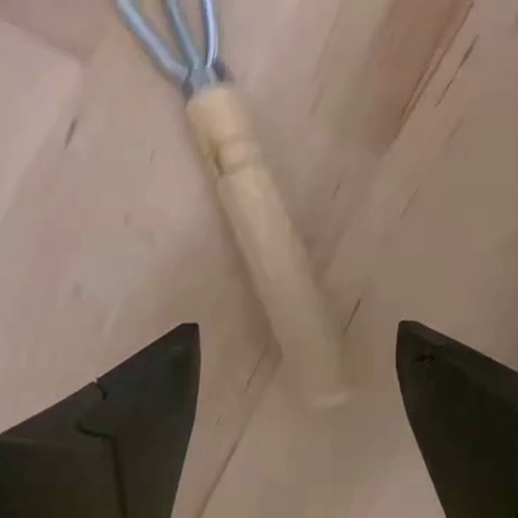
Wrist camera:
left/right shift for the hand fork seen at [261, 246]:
left by 10 mm
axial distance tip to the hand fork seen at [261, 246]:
24 mm
